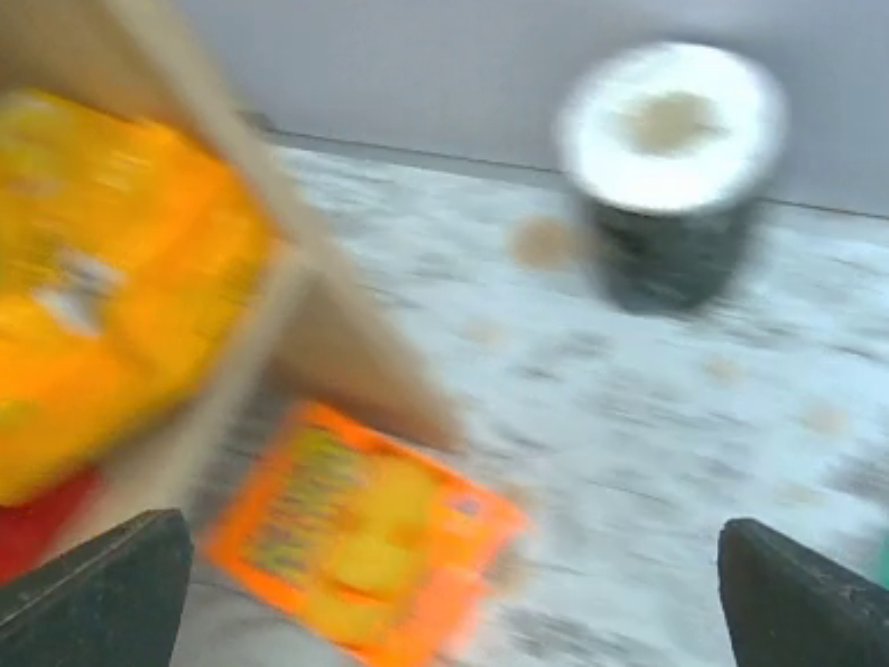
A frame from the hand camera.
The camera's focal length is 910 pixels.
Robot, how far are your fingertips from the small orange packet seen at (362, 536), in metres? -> around 0.320 metres
